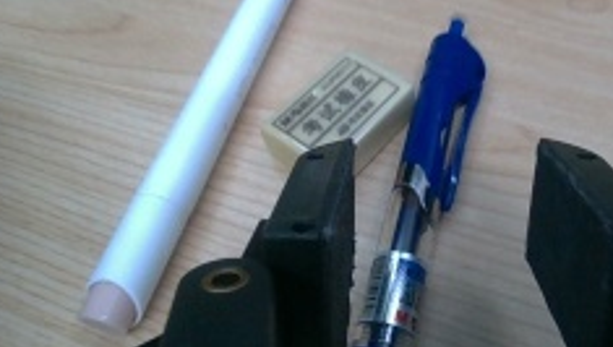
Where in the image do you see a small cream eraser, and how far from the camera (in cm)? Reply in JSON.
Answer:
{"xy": [340, 105], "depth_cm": 13.7}

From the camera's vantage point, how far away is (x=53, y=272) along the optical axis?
0.138 meters

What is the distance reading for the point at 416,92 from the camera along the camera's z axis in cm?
15.2

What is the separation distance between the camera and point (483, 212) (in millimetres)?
130

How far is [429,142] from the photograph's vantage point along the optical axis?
0.130 meters

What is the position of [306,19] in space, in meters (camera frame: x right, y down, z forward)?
(0.001, -0.047, 0.173)

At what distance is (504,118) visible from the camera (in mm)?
143

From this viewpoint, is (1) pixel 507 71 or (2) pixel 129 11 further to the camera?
(2) pixel 129 11

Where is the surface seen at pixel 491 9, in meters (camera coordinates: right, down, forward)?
(0.056, -0.050, 0.165)

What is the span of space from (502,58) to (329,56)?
49 millimetres

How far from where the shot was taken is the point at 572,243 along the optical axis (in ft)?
0.255

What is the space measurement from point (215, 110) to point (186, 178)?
0.065 ft

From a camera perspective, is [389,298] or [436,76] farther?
[436,76]

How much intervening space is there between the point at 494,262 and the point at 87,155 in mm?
106

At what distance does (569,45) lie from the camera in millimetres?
153

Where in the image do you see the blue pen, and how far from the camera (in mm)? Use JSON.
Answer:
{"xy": [410, 243], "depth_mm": 118}

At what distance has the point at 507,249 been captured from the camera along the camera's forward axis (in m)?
0.124

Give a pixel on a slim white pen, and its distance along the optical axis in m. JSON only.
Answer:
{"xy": [207, 113], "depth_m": 0.144}

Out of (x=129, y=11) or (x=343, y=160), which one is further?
(x=129, y=11)

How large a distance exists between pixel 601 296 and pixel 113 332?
3.84 inches
